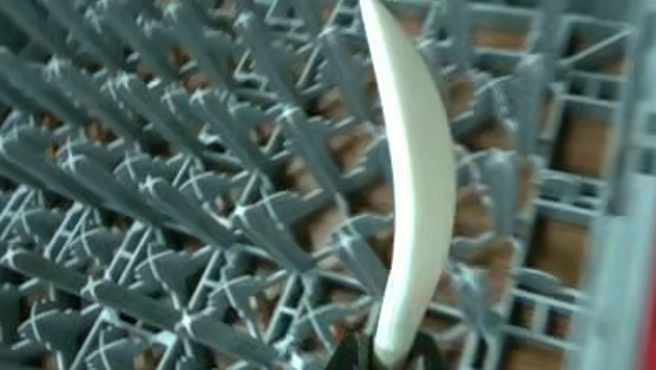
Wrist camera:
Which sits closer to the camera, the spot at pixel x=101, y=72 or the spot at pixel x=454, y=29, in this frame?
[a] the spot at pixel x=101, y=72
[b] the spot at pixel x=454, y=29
b
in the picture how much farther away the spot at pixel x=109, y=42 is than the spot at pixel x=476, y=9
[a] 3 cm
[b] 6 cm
b
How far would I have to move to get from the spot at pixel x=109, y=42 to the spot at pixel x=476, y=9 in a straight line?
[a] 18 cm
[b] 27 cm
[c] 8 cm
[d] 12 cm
b
